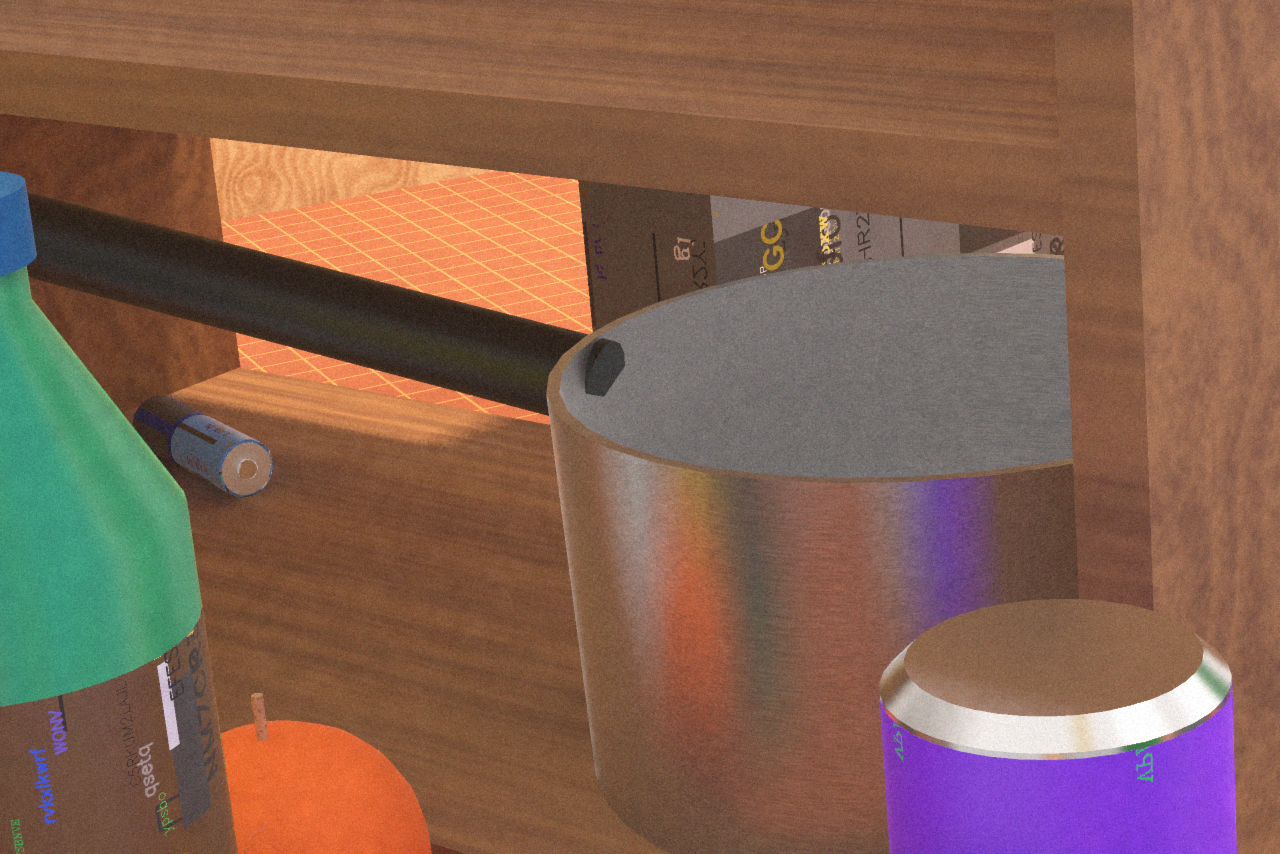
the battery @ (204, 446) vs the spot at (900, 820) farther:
The battery @ (204, 446).
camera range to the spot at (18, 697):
20 in.
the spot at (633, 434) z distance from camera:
29 in.
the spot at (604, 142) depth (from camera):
23 in.
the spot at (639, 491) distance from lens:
25 in.
